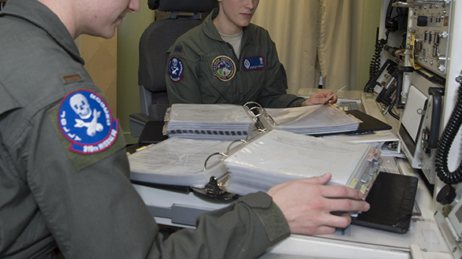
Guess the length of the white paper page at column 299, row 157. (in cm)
25.7 cm
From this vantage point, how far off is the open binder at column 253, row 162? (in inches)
40.1 in
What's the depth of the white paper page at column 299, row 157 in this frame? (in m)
1.052 m
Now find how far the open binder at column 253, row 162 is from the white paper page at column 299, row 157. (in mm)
93 mm
